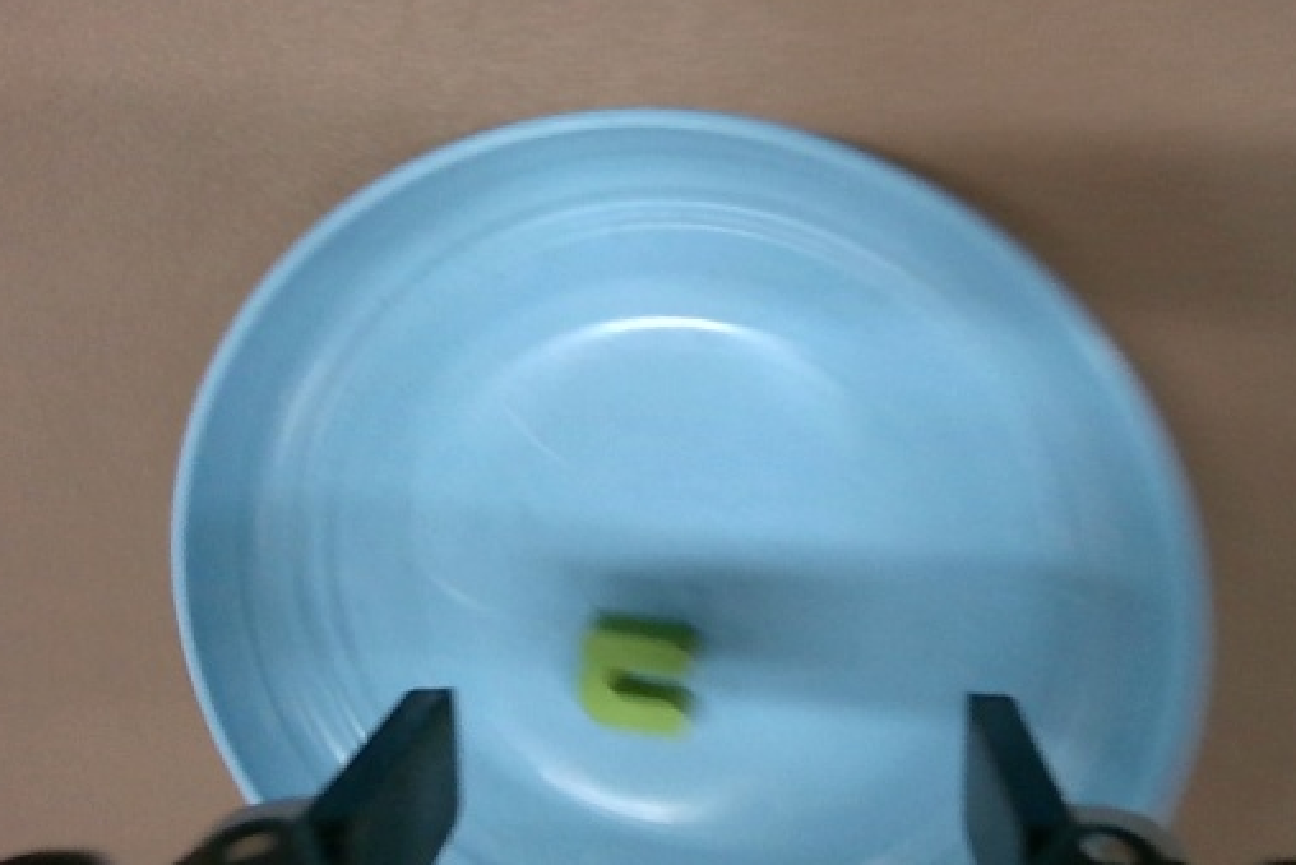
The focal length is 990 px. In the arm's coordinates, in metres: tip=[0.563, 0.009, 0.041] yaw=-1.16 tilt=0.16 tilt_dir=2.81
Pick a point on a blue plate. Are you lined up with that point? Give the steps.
Blue plate: pixel (697, 373)
Going straight down, the gripper lands at: (747, 632)
Gap right in the image: about -0.008 m
Gap up in the image: about 0.056 m
Image right, in the arm's axes = (cos(yaw), sin(yaw)) = (cos(-1.16), sin(-1.16)) = (0.399, -0.917)
Image up, in the arm's axes = (-sin(yaw), cos(yaw)) = (0.917, 0.399)
Move = gap right * image right + gap up * image up = -0.008 * (0.399, -0.917) + 0.056 * (0.917, 0.399) = (0.048, 0.030) m
Target = tip + move = (0.563, 0.009) + (0.048, 0.030) = (0.611, 0.039) m
Distance to move = sqrt(0.048^2 + 0.030^2) = 0.057 m
Lined up (within 0.02 m)? 0.057 >= 0.02, so no
